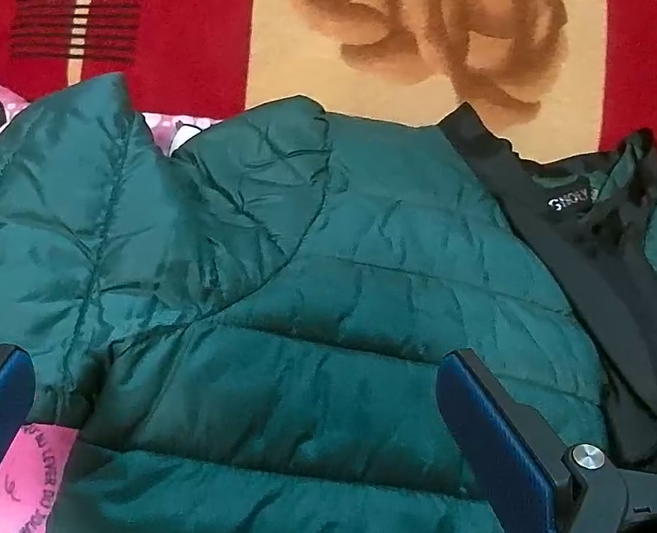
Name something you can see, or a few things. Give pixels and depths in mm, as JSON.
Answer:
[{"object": "dark green quilted jacket", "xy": [281, 337], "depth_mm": 176}]

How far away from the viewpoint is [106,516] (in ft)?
0.422

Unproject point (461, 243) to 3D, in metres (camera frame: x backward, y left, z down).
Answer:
(-0.240, -0.068, -0.011)

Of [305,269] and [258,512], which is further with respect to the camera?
[305,269]

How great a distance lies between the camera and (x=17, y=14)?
0.291 meters

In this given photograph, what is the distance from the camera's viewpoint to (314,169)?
0.253 metres

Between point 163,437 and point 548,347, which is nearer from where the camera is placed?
point 163,437

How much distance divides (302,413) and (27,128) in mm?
168

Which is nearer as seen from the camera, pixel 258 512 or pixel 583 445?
pixel 583 445

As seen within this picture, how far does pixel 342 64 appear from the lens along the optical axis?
1.000 feet

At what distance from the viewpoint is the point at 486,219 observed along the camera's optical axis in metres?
0.262

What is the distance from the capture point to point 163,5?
0.295 metres

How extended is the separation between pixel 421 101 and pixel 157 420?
259mm

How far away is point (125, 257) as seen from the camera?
165 millimetres

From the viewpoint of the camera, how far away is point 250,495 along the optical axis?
0.143 meters

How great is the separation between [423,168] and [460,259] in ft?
0.225

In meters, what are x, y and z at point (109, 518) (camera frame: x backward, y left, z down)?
(-0.129, 0.065, 0.083)

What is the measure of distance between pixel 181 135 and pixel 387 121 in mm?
137
